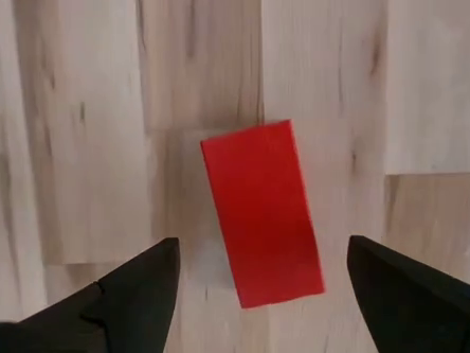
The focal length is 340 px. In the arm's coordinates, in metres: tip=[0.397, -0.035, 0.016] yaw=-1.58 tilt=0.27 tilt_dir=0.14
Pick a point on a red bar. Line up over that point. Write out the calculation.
Red bar: pixel (261, 213)
Going straight down, the gripper lands at: (268, 246)
Offset right in the picture ~ -0.002 m
Offset up in the picture ~ 0.011 m
Picture right, in the arm's axes = (cos(yaw), sin(yaw)) = (cos(-1.58), sin(-1.58)) = (-0.009, -1.000)
Picture up, in the arm's axes = (-sin(yaw), cos(yaw)) = (1.000, -0.009)
Move = offset right * picture right + offset up * picture up = -0.002 * (-0.009, -1.000) + 0.011 * (1.000, -0.009) = (0.011, 0.002) m
New position = tip + move = (0.397, -0.035) + (0.011, 0.002) = (0.408, -0.033) m
Distance to move = sqrt(0.011**2 + 0.002**2) = 0.011 m
Lined up before the move (within 0.02 m)? 0.011 < 0.02, so yes
